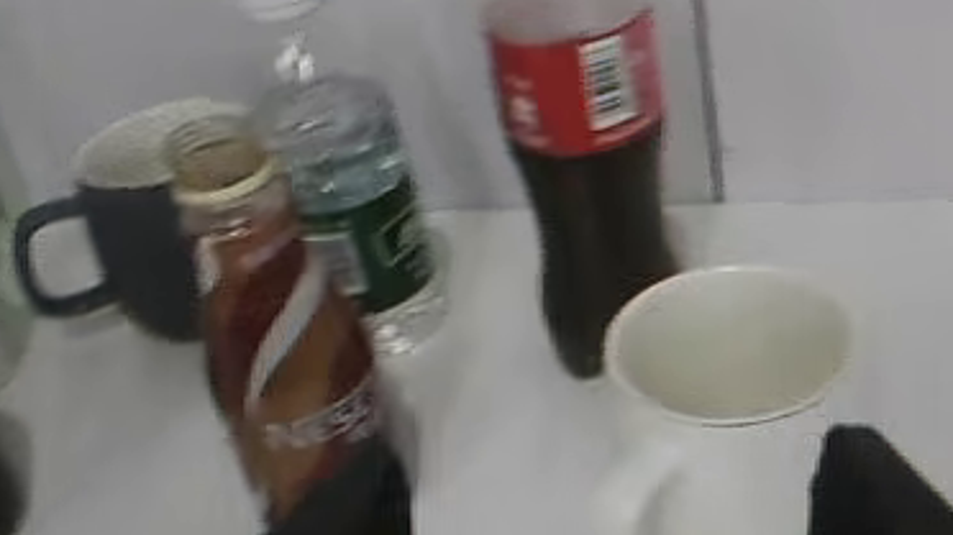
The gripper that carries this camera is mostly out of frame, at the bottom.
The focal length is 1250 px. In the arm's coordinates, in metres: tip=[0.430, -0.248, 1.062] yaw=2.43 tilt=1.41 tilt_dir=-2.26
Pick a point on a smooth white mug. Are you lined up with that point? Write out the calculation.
Smooth white mug: pixel (723, 444)
Where the gripper would land if lowered straight down: below the image
Gap right in the image ≈ 0.014 m
Gap up in the image ≈ 0.188 m
Image right, in the arm's axes = (cos(yaw), sin(yaw)) = (cos(2.43), sin(2.43)) = (-0.757, 0.653)
Image up, in the arm's axes = (-sin(yaw), cos(yaw)) = (-0.653, -0.757)
Move = gap right × image right + gap up × image up = 0.014 × (-0.757, 0.653) + 0.188 × (-0.653, -0.757) = (-0.133, -0.133) m
Goal = tip + move = (0.430, -0.248) + (-0.133, -0.133) = (0.297, -0.381) m
Distance to move = √((-0.133)² + (-0.133)²) = 0.188 m
Lined up (within 0.02 m)? 0.188 ≥ 0.02, so no
